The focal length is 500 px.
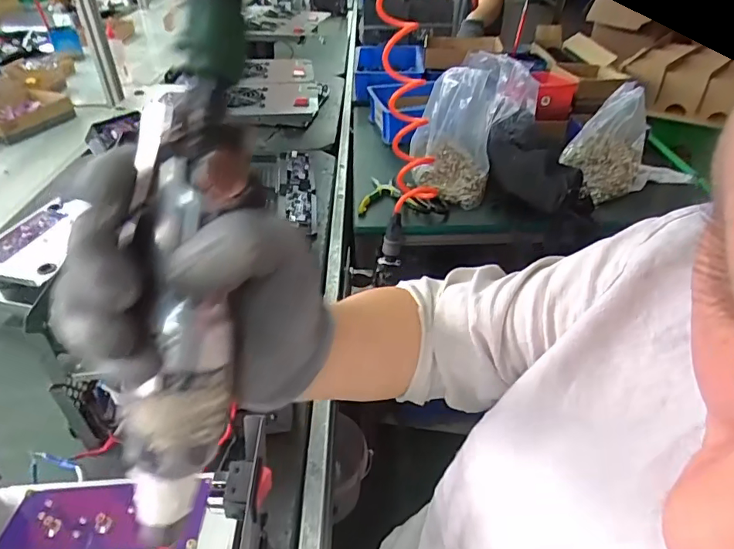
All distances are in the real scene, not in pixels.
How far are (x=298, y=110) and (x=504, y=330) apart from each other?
52.8 centimetres

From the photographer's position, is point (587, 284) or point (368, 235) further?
point (368, 235)

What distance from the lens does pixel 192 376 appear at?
192mm

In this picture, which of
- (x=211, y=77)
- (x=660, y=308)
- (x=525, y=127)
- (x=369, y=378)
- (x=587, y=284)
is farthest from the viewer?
(x=525, y=127)

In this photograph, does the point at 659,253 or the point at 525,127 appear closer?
the point at 659,253

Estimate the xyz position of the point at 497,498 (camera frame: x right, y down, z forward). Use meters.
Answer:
(0.083, 0.142, 0.315)

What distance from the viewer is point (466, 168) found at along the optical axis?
0.98 m

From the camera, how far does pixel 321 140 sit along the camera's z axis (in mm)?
1266

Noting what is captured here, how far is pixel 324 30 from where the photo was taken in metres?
1.97

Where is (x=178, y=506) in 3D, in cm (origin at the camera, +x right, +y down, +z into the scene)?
(-8.0, 9.8, 20.9)

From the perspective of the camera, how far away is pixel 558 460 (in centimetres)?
28.5

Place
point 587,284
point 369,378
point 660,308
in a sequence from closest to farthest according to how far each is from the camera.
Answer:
point 660,308, point 587,284, point 369,378

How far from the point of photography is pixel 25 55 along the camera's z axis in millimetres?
1603

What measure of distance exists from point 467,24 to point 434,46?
0.927ft

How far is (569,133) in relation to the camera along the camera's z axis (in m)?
1.19

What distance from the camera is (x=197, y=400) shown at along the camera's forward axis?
19.5 centimetres

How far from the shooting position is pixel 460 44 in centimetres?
146.1

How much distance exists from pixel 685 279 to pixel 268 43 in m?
1.06

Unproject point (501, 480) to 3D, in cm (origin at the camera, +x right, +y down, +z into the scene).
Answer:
(8.5, 13.0, 31.3)

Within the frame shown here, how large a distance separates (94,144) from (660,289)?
3.493ft

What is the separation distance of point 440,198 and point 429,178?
71 millimetres

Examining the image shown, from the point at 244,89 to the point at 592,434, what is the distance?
0.71 meters

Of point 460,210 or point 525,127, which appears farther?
point 525,127
